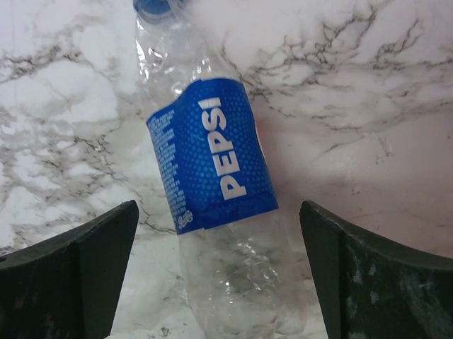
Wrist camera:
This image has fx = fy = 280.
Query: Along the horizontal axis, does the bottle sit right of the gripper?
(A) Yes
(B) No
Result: (A) Yes
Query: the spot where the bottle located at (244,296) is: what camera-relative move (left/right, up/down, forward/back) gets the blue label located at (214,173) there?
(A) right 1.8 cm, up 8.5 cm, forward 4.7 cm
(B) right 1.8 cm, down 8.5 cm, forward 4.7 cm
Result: (B) right 1.8 cm, down 8.5 cm, forward 4.7 cm
